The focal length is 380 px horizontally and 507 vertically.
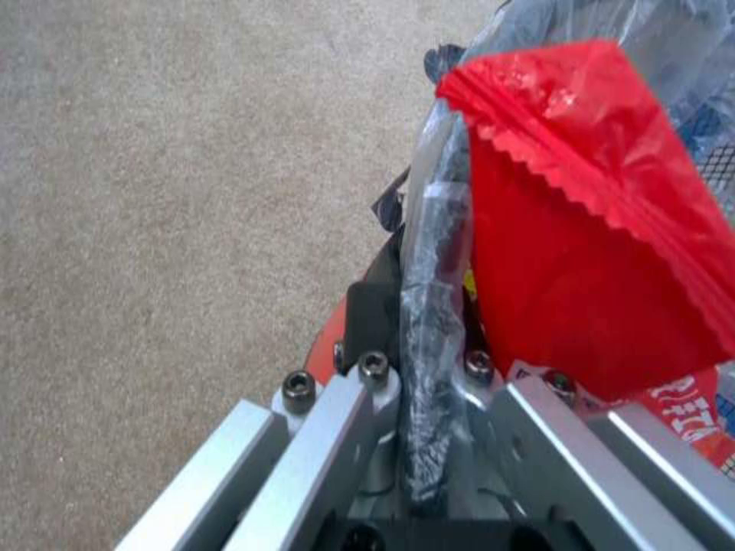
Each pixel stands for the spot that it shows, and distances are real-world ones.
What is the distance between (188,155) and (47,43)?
0.20m

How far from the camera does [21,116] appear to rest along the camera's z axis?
1.297 feet

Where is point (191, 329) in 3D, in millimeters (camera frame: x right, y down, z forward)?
(-171, 42, 363)

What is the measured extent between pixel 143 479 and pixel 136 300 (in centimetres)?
12.5

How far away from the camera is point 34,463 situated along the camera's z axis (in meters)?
0.29

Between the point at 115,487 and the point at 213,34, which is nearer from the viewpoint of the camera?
the point at 115,487

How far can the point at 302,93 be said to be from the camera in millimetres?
519

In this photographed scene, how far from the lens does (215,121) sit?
0.46 metres

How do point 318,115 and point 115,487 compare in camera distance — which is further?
point 318,115

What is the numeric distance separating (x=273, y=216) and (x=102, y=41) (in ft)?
0.90

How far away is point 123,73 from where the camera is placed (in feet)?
1.48

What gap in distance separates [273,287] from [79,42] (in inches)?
13.18

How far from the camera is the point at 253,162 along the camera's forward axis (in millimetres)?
454

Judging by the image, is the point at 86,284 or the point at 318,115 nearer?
the point at 86,284

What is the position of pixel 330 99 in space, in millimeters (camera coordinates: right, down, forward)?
(-52, -184, 532)

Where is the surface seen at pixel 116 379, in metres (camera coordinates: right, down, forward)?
(-0.223, 0.071, 0.331)

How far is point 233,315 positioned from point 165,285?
0.07 m

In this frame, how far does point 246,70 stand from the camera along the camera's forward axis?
1.664 ft

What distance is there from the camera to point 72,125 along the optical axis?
40.7 cm

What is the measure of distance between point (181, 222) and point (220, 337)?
109mm

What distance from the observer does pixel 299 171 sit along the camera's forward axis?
46.9 cm
